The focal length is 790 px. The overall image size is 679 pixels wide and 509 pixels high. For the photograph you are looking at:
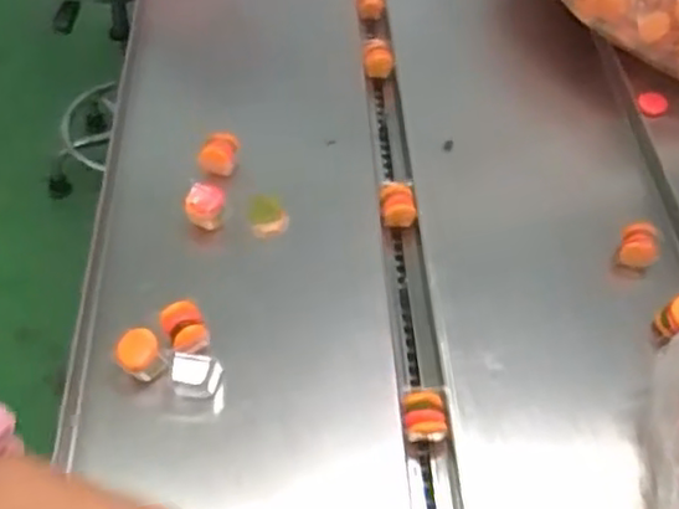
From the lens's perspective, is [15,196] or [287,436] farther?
[15,196]

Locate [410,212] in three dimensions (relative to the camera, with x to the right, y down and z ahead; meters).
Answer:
(0.061, -0.036, 0.680)

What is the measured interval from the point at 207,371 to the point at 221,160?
207 mm

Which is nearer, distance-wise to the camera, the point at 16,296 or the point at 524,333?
the point at 524,333

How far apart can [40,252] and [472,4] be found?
1.02 meters

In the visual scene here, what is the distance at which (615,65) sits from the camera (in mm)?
792

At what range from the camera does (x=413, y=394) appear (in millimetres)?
563

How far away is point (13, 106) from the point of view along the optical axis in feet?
5.99

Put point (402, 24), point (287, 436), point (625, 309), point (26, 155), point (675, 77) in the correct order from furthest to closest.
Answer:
point (26, 155)
point (402, 24)
point (625, 309)
point (675, 77)
point (287, 436)

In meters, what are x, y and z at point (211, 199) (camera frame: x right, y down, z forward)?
(-0.103, -0.045, 0.640)

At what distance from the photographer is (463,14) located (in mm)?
1144

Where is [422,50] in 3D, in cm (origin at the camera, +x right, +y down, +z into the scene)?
(12.6, -31.0, 119.1)

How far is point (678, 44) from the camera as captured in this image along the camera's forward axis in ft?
2.36

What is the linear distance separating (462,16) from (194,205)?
2.196ft

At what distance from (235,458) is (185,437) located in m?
0.04

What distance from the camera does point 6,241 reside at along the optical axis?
163.7cm

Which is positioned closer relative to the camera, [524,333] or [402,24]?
[524,333]

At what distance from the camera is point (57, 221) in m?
1.69

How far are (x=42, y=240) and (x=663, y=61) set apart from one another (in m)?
1.31

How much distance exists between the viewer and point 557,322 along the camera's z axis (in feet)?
3.65

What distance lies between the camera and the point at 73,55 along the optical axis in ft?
6.19

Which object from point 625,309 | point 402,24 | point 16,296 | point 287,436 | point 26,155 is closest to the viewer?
point 287,436

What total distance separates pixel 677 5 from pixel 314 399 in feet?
1.58
